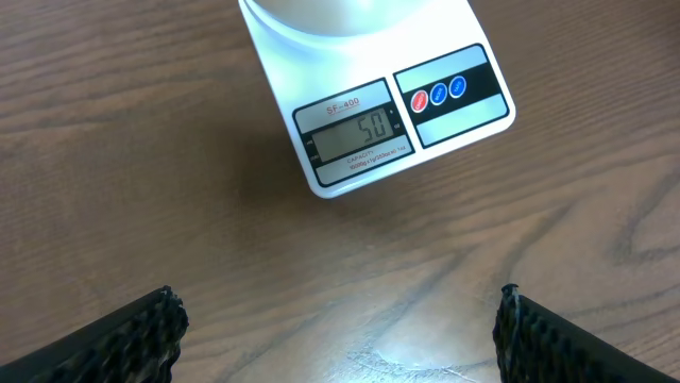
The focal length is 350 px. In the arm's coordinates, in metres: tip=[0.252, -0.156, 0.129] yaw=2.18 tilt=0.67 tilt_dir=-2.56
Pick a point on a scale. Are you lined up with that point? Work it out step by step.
Scale: pixel (446, 43)
Where the gripper would land if lowered vertically: (333, 286)
Error right in the image ≈ 0.075 m
Error up in the image ≈ 0.165 m
Image right, in the arm's axes = (cos(yaw), sin(yaw)) = (cos(2.18), sin(2.18)) = (-0.572, 0.820)
Image up, in the arm's axes = (-sin(yaw), cos(yaw)) = (-0.820, -0.572)
Move = error right · image right + error up · image up = 0.075 · (-0.572, 0.820) + 0.165 · (-0.820, -0.572) = (-0.178, -0.033) m
Target = tip + move = (0.252, -0.156) + (-0.178, -0.033) = (0.074, -0.189) m
Length of the move = √((-0.178)² + (-0.033)²) = 0.181 m
Lined up (within 0.02 m)? 0.181 ≥ 0.02, so no
